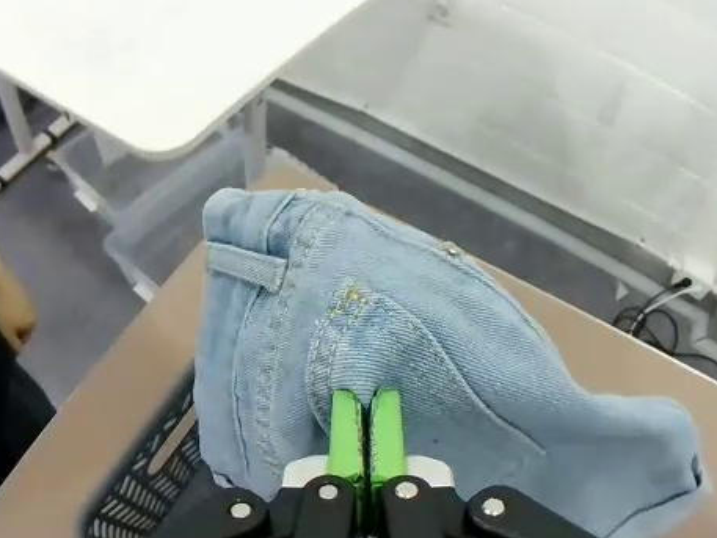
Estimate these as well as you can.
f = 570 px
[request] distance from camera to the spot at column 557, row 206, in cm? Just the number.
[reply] 170.1
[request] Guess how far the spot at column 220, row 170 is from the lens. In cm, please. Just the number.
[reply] 165.2
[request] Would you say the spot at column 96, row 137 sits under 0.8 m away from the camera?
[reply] No.
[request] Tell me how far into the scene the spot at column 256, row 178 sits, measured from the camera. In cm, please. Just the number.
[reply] 105.9
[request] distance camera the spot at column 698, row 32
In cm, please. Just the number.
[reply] 107.9
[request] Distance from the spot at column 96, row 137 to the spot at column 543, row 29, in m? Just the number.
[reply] 1.350
